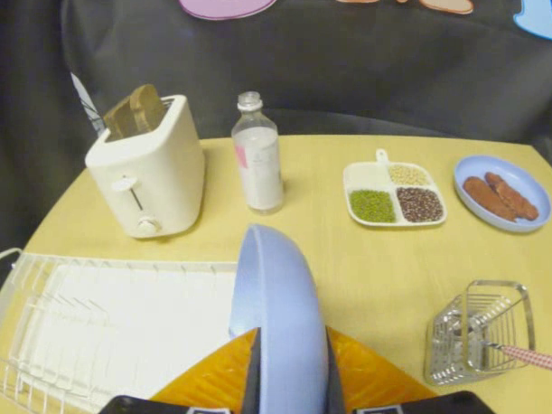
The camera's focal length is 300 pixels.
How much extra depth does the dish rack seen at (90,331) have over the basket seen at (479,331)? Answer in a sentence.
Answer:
Along the optical axis, the dish rack seen at (90,331) is offset behind the basket seen at (479,331) by 4.5 cm.
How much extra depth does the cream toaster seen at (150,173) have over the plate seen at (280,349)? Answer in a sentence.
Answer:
Along the optical axis, the cream toaster seen at (150,173) is offset behind the plate seen at (280,349) by 26.4 cm.
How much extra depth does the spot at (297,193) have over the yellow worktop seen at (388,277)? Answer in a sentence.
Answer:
Along the optical axis, the spot at (297,193) is offset behind the yellow worktop seen at (388,277) by 14.1 cm.
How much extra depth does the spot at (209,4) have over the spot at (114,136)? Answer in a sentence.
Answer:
Along the optical axis, the spot at (209,4) is offset behind the spot at (114,136) by 13.0 cm.
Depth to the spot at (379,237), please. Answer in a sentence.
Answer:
The distance between the lens and the spot at (379,237) is 38.9 cm.
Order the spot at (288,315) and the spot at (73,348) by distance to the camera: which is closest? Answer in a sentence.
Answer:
Looking at the spot at (288,315) and the spot at (73,348), what sits nearer the lens is the spot at (288,315).
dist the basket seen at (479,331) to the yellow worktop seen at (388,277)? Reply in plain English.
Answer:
Straight-line distance, the basket seen at (479,331) to the yellow worktop seen at (388,277): 14.2 cm.
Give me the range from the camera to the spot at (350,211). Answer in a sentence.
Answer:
The camera sees the spot at (350,211) at a depth of 41.3 cm.
